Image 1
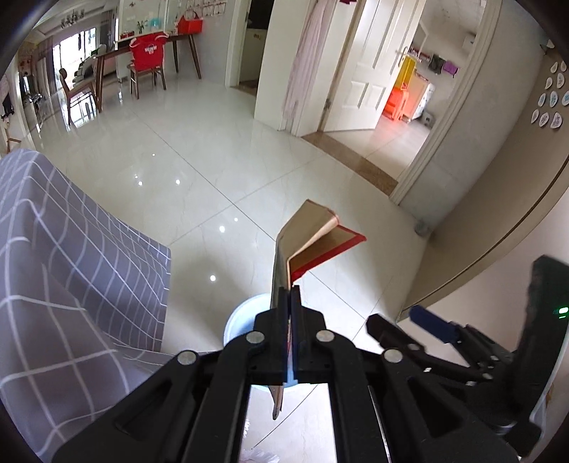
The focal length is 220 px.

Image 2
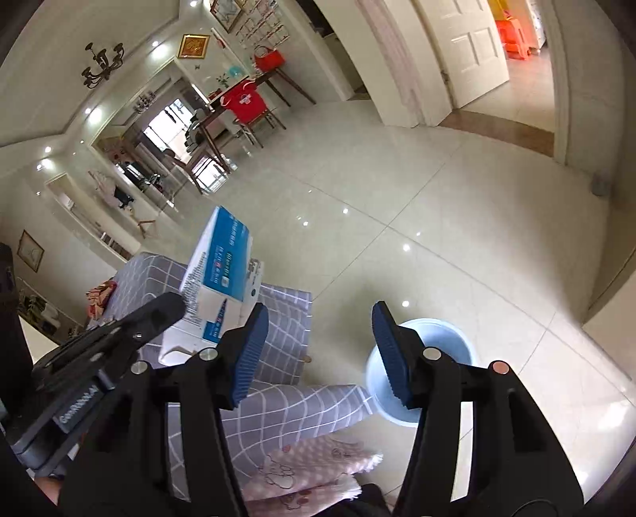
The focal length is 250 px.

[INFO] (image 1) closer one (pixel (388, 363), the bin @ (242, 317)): pixel (388, 363)
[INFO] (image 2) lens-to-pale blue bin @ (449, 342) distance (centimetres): 49.6
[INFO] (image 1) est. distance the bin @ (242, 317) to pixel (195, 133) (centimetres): 134.1
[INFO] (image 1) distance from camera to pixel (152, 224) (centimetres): 85.1
